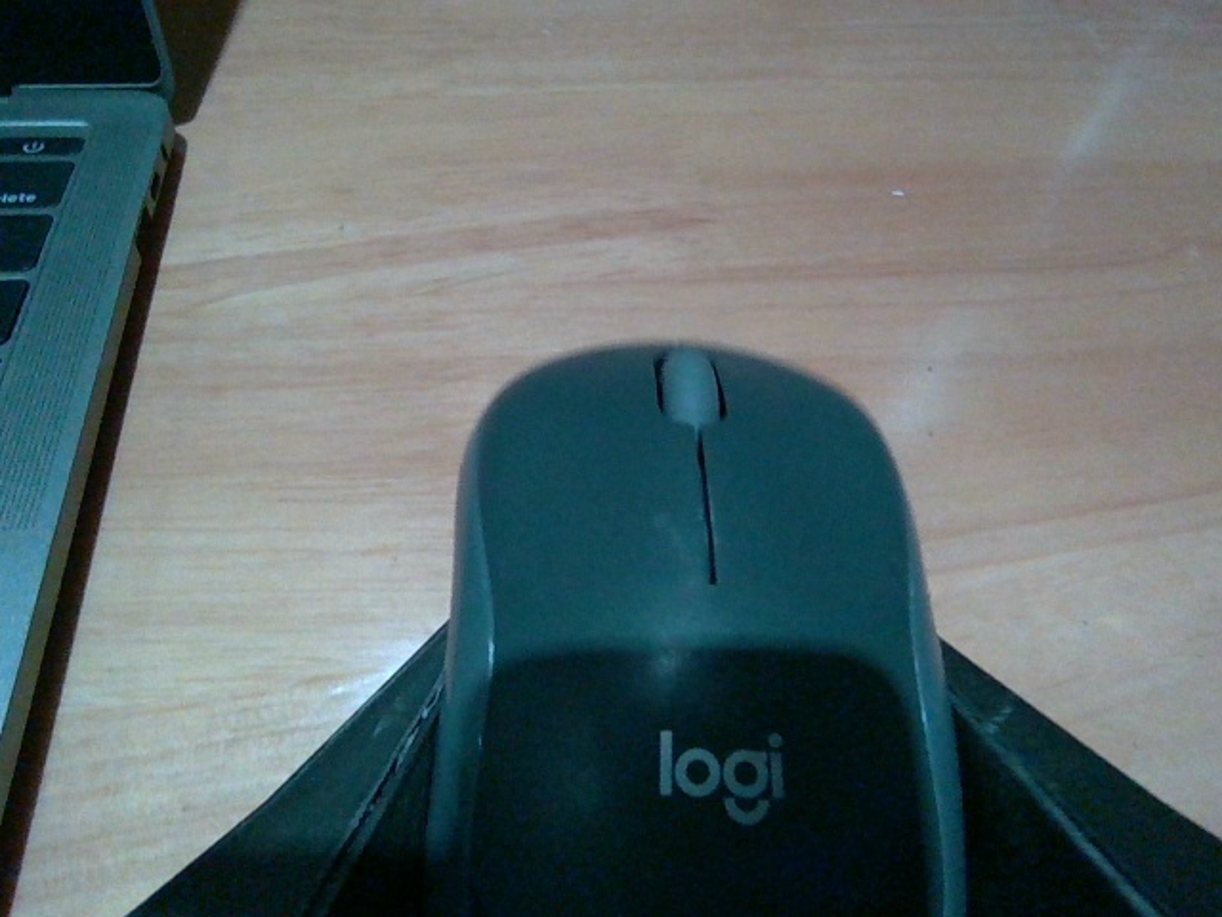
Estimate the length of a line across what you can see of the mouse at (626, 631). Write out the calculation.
True size: about 5.1 cm
Endpoints: (449, 631), (932, 631)
Size in the image = 932 - 449 = 483 px
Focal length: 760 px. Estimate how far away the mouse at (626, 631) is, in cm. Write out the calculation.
Depth = focal length * true size / size in the image = 760 * 5.1 / 483 = 8.0 cm
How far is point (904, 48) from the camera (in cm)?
27.2
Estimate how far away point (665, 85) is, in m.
0.241
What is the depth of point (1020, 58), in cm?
27.5
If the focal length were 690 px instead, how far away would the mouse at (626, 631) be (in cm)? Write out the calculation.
Depth = focal length * true size / size in the image = 690 * 5.1 / 483 = 7.3 cm
